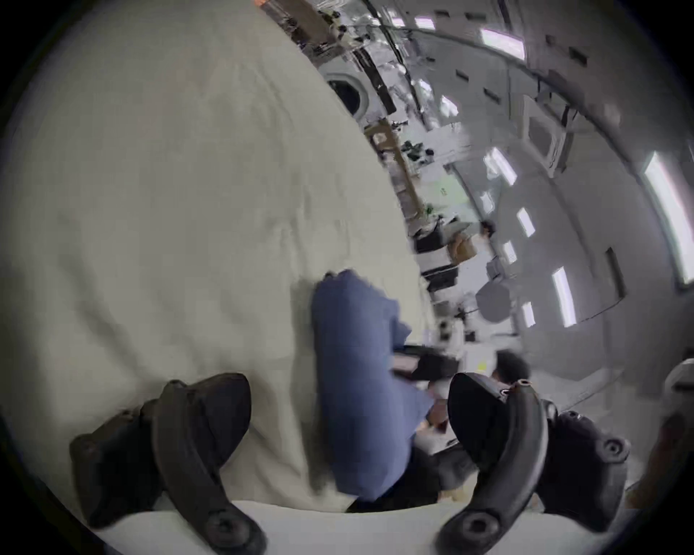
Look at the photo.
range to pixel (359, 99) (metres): 1.05
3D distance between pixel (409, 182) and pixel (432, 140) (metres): 5.37
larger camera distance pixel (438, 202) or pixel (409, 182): pixel (438, 202)
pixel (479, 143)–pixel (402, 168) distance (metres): 6.26
